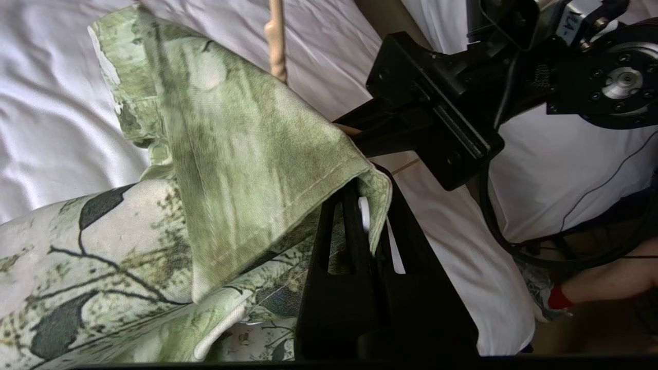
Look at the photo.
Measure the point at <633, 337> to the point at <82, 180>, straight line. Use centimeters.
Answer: about 182.2 cm
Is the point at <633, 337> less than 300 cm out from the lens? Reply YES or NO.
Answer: YES
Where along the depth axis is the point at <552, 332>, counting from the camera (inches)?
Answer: about 46.4 in
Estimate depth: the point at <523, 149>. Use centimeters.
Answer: about 97.7 cm
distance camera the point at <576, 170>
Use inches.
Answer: about 35.1 in
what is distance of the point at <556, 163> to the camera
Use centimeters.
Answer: about 92.1 cm
